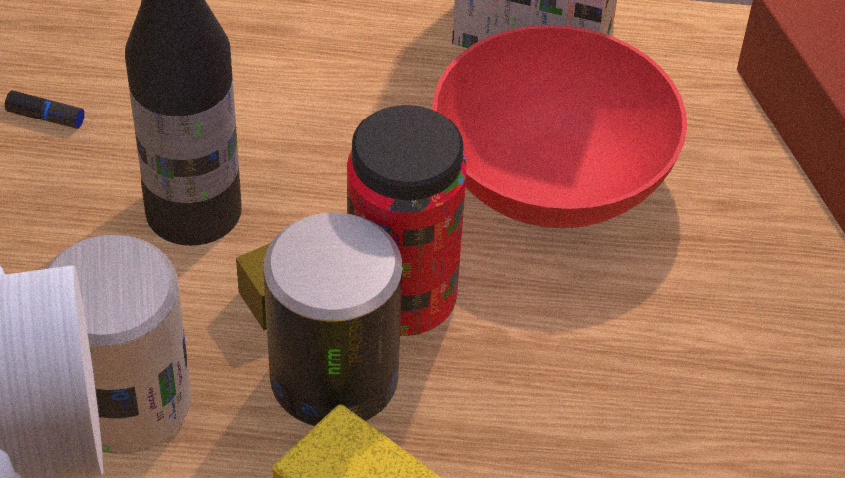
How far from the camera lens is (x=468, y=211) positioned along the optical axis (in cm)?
112.3

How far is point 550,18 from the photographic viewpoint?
3.848 ft

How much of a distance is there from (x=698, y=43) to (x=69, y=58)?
1.403 feet

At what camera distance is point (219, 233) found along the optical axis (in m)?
1.10

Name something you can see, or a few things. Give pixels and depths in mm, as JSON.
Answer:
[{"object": "battery", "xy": [44, 110], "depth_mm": 1151}]

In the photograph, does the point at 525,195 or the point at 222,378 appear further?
the point at 525,195

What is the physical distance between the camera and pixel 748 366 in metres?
1.05

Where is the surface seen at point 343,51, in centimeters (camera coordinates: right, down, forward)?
(-5.4, -12.7, 121.2)

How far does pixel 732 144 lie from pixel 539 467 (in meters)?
0.29

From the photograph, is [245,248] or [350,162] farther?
[245,248]

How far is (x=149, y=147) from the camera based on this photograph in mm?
1039

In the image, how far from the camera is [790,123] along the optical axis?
1155 mm

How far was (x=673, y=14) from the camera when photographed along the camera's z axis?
4.087ft

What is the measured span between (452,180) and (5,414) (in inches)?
16.71

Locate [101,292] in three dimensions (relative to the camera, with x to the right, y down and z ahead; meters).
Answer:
(-0.168, 0.028, 0.934)

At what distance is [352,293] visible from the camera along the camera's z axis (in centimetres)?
93.9

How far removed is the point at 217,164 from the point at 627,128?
27.2cm

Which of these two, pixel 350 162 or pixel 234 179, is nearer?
pixel 350 162
